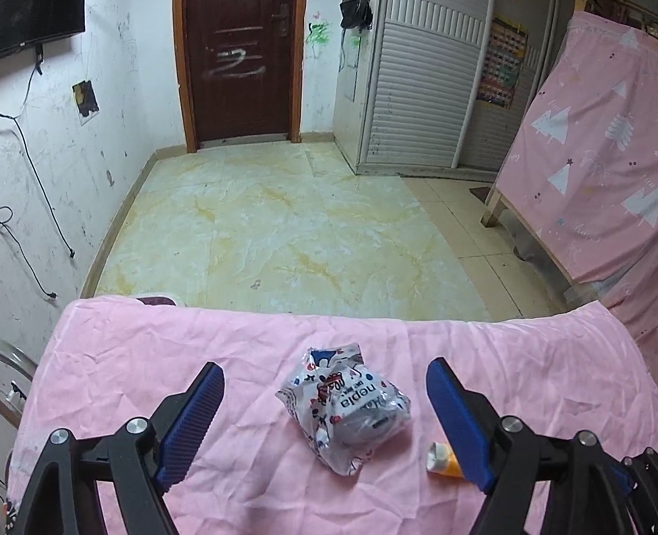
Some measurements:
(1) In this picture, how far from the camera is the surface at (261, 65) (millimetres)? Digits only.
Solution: 1761
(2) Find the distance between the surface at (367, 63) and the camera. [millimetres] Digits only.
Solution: 1384
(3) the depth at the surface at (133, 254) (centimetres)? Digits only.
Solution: 126.0
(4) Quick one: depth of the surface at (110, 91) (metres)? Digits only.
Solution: 1.144
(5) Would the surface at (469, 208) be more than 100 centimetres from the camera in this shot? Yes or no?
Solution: Yes
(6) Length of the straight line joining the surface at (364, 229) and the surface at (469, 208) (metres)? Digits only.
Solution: 0.812
